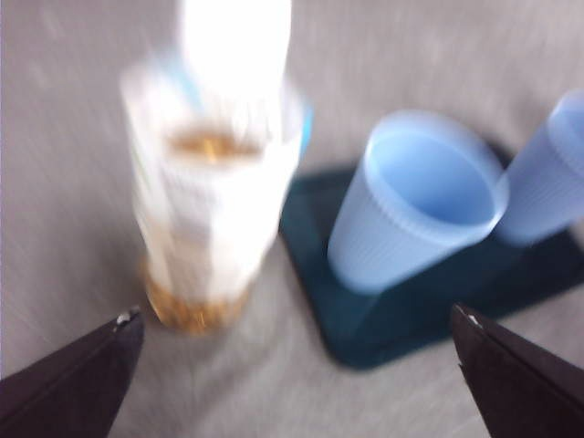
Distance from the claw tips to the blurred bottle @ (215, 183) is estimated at 5.0 cm.
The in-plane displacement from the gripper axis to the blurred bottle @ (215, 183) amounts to 2.7 cm left and 3.6 cm up.
